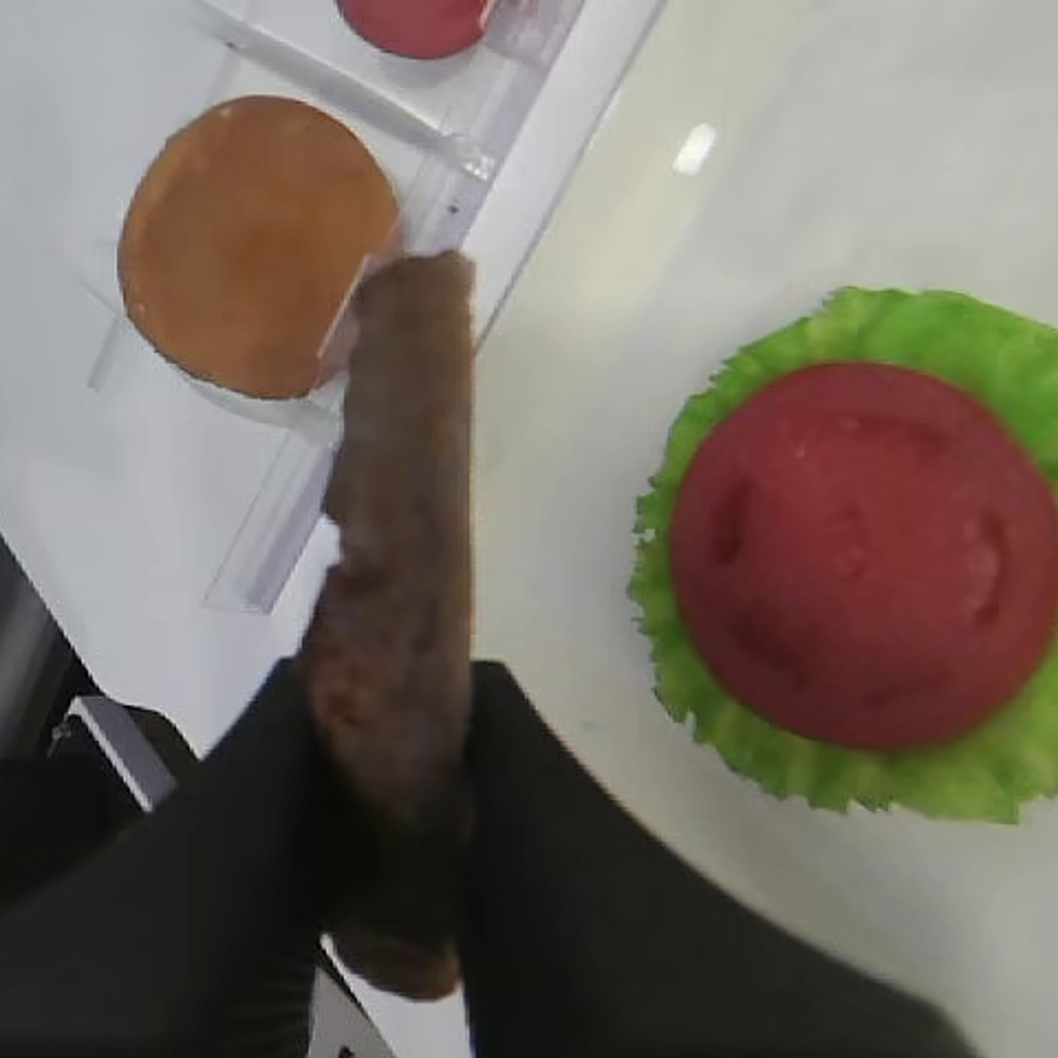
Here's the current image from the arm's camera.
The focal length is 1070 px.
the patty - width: 0.016 m
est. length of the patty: 0.075 m
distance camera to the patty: 0.102 m
